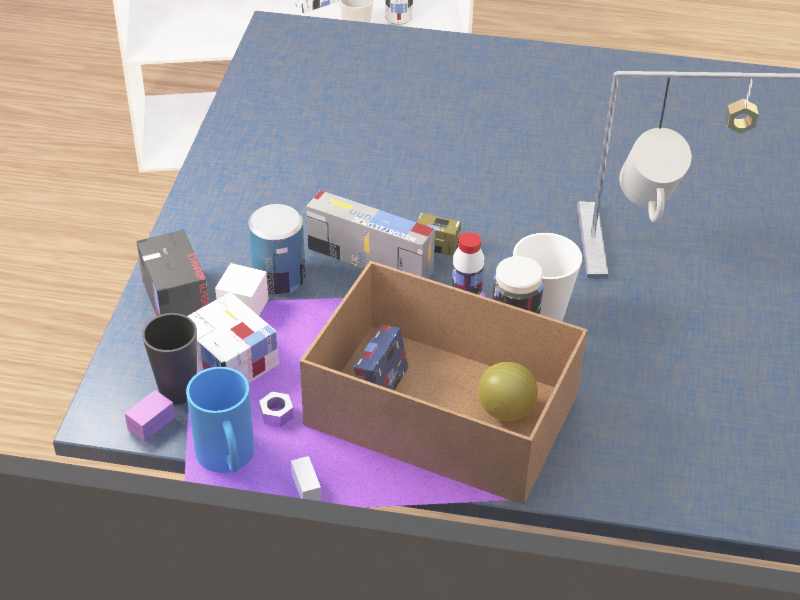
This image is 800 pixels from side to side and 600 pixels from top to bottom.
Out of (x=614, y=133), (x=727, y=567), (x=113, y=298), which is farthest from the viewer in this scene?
(x=113, y=298)

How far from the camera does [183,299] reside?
1.83 metres

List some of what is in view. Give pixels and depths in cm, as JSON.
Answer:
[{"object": "box", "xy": [172, 274], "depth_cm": 182.6}]

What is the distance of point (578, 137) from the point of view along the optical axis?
86.02 inches

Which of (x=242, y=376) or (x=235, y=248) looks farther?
(x=235, y=248)

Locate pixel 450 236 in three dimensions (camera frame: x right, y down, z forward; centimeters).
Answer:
(7.2, -9.1, 195.0)

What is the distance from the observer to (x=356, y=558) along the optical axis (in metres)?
1.14

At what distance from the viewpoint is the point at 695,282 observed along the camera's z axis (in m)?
1.94

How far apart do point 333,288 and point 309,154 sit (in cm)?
31.0

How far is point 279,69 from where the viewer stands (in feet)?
7.58

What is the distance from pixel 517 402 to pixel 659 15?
96.73 inches

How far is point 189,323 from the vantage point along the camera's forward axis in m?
1.72

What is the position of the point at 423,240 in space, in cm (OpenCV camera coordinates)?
(3.2, -8.2, 187.5)

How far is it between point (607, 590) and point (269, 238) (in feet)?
2.84

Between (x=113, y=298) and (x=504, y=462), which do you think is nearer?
(x=504, y=462)

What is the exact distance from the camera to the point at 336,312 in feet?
5.63

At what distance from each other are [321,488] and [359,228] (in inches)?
16.11

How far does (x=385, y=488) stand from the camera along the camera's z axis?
5.472 ft
